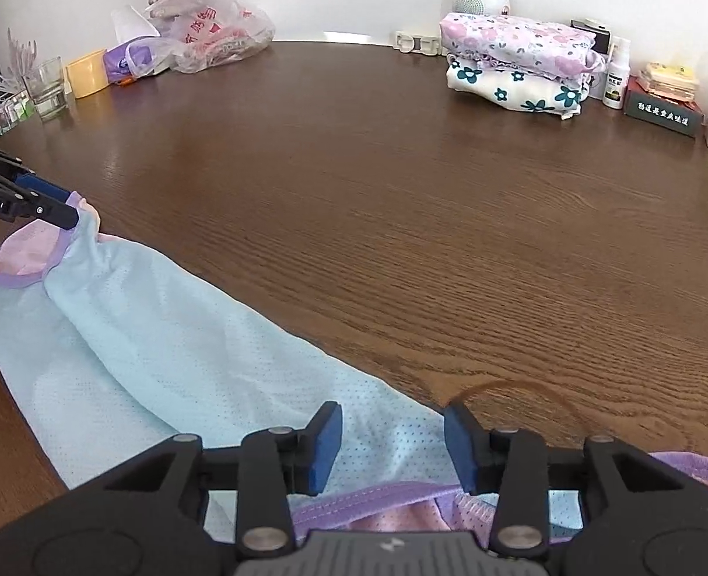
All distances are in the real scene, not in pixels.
How far off is the spot at (x=156, y=428) from the spot at (x=491, y=215)? Reply in plain English. -> Straight-line distance, the spot at (x=491, y=215) to the spot at (x=156, y=428): 24 cm.
Give a pixel on the brown table, and its distance along the optical axis in cm. -> (x=453, y=215), 29 cm
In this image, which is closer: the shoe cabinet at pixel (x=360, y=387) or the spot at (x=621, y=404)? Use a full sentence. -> I can't see the shoe cabinet here.
